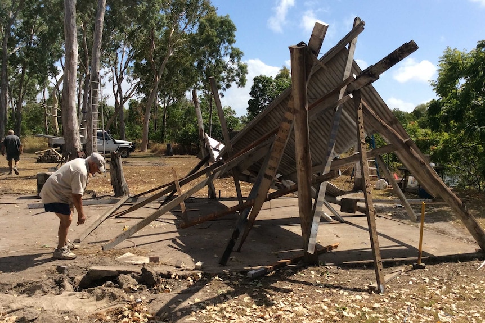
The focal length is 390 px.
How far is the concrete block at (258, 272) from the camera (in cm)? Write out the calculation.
Opposite edges: (246, 276), (267, 270)
Physical span ~ 26.3 cm
Apparent span = sqrt((267 - 246)**2 + (276 - 270)**2) = 22 px
Depth = focal length * physical span / apparent span = 390 * 26.3 / 22 = 466.2 cm
